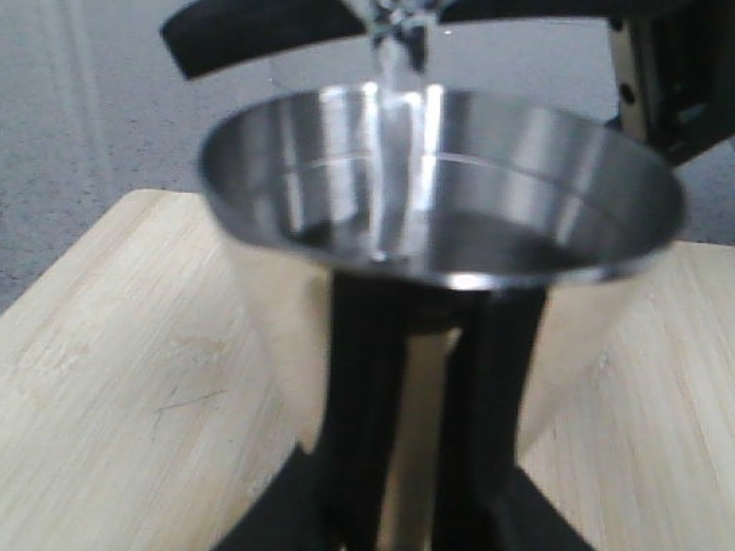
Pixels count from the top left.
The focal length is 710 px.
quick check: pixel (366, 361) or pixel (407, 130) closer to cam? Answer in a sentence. Comparing pixel (366, 361) and pixel (407, 130), the smaller distance from the camera belongs to pixel (366, 361).
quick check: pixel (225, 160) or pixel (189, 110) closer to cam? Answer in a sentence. Comparing pixel (225, 160) and pixel (189, 110), the smaller distance from the camera belongs to pixel (225, 160).
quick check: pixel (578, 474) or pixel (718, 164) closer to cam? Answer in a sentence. Comparing pixel (578, 474) and pixel (718, 164), the smaller distance from the camera belongs to pixel (578, 474).
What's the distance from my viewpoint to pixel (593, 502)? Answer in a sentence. Pixel (593, 502) appears at a camera distance of 6.9 inches.
